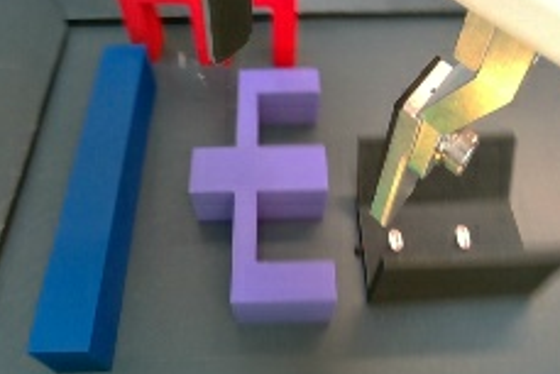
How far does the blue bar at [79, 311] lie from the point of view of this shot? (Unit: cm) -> 23.1
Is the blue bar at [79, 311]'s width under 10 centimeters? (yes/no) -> Yes.
